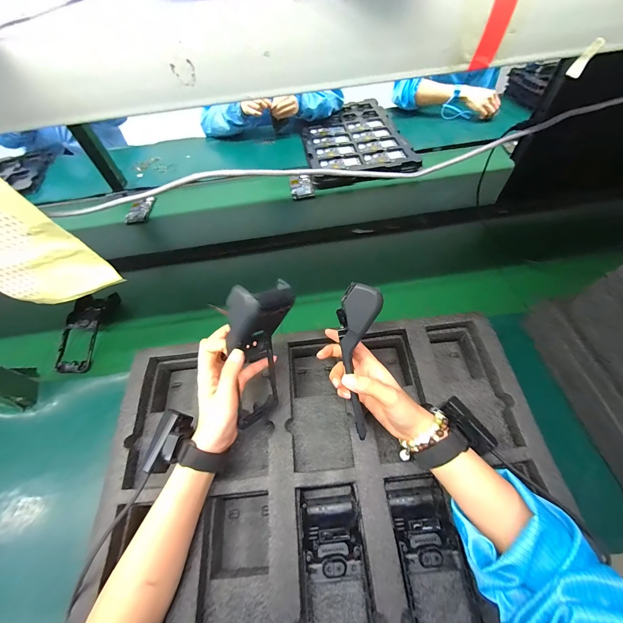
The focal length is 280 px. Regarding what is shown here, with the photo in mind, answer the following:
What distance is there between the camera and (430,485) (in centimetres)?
40.5

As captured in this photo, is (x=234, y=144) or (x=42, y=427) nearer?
(x=42, y=427)

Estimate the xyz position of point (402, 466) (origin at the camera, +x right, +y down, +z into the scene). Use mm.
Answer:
(120, 203, 370)

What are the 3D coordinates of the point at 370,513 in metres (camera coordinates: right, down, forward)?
(0.073, 0.248, 0.347)

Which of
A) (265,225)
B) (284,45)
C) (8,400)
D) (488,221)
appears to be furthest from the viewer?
(265,225)

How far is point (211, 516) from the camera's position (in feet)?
1.236

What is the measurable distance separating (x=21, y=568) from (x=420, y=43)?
787 millimetres

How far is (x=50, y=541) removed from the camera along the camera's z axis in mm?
425

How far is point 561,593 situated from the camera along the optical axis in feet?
0.824

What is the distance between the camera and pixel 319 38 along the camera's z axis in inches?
7.33

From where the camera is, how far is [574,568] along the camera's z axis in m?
0.265

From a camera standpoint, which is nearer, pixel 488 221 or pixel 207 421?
pixel 207 421

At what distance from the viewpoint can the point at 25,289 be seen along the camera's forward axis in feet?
1.105

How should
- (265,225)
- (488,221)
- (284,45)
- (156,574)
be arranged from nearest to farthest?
1. (284,45)
2. (156,574)
3. (488,221)
4. (265,225)

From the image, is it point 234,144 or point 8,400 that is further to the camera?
point 234,144

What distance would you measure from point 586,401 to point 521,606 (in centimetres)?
31.3

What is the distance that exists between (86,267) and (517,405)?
58.6 centimetres

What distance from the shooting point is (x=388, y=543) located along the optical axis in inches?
12.95

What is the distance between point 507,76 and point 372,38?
4.555ft

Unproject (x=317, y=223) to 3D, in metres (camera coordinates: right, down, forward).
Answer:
(0.021, -0.322, 1.030)

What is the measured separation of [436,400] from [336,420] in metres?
0.149

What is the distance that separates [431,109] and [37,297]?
48.99 inches

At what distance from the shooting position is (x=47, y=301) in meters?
0.356
